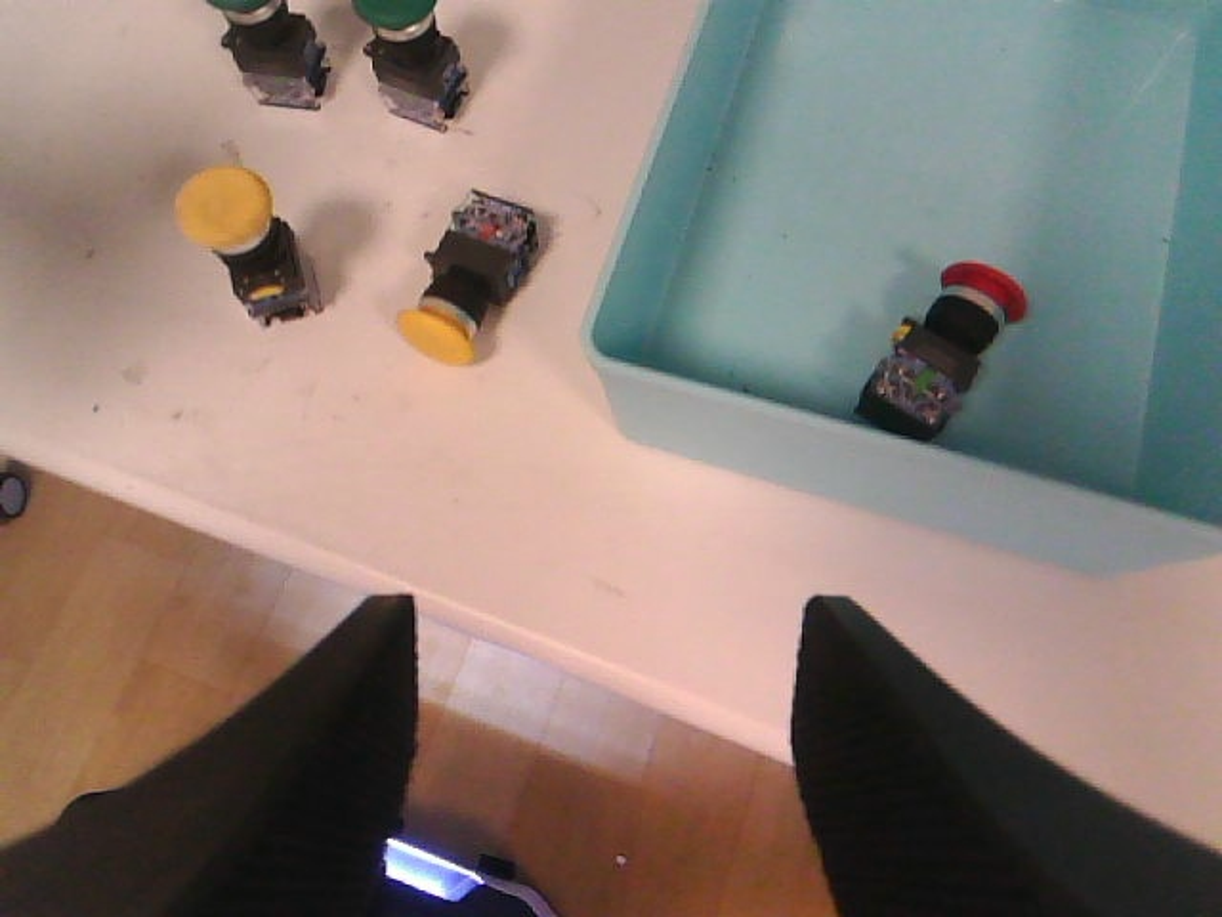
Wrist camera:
Is a gripper opening of 9 centimetres too small to fit around the yellow button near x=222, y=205?
Nope.
Taking the yellow button as the reference point, is the red cap near x=978, y=276 to the right or to the left in the picture?
right
